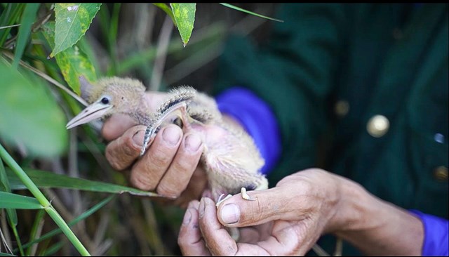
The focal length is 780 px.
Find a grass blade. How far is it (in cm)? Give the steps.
Pixel: (71, 182)
Opposite edges: (7, 174), (157, 195)
Size in pixels = √((157 − 7)² + (195 − 174)²) = 151 px
True size ≈ 12.0 cm
Distance = focal length × true size ÷ size in pixels = 780 × 12.0 ÷ 151 = 62.0 cm
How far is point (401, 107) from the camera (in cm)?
82.2
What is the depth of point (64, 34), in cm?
54.9
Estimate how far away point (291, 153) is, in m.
0.910
